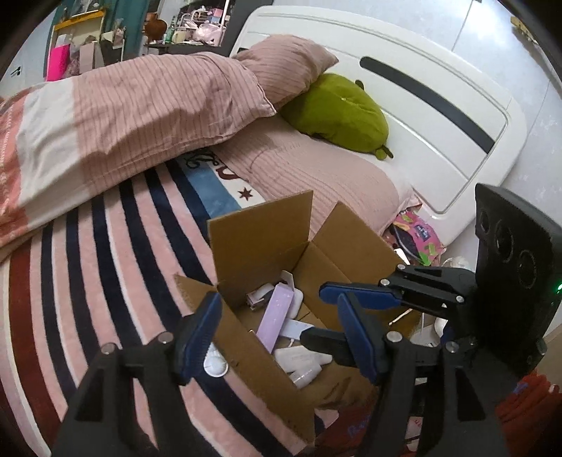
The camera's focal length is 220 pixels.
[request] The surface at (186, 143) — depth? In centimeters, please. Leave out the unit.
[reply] 39.5
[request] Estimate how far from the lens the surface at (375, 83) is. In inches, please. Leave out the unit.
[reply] 21.3
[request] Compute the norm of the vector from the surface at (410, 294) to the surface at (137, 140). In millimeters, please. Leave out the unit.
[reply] 470
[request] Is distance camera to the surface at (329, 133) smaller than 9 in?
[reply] No
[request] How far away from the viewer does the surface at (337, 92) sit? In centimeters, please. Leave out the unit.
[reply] 49.5
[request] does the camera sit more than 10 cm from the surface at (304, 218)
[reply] Yes
